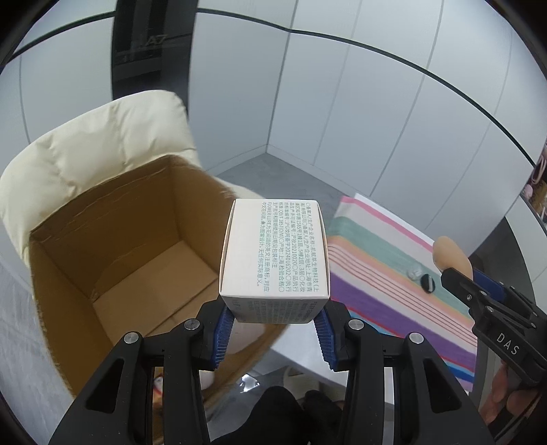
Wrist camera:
Between the open cardboard box seen at (113, 260) and pixel (171, 78), the distance is 810 mm.
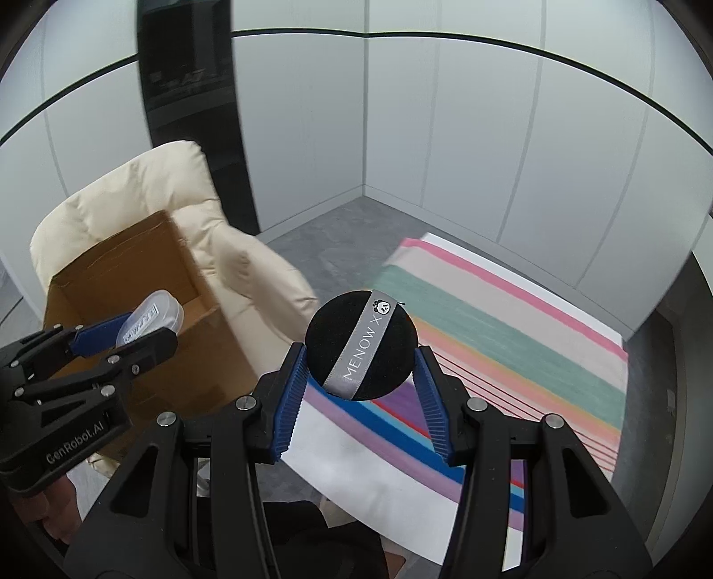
Between the round black puff seen at (361, 343) and pixel (452, 182), the distance is 1327 mm.
